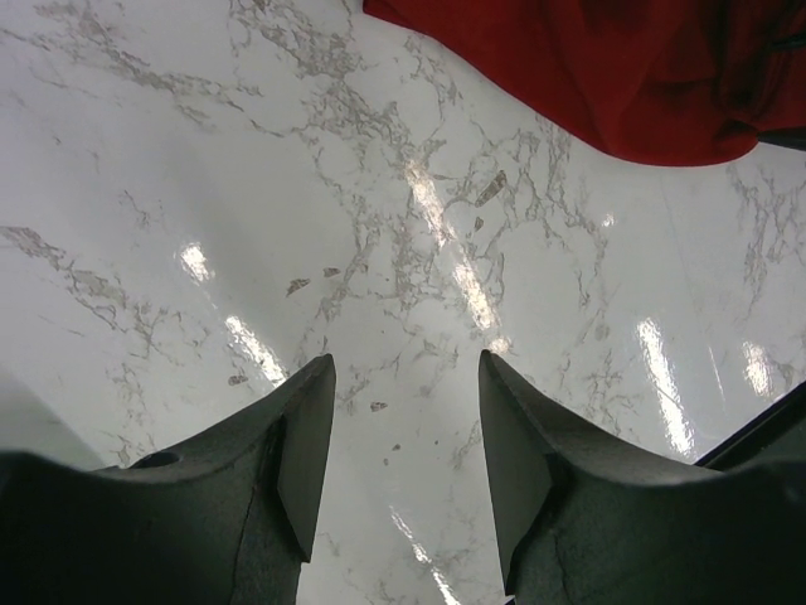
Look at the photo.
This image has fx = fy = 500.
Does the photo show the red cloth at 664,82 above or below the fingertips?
above
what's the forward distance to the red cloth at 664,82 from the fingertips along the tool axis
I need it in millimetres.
about 205 mm
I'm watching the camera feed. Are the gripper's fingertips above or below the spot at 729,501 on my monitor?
above
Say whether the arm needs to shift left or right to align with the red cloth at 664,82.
right
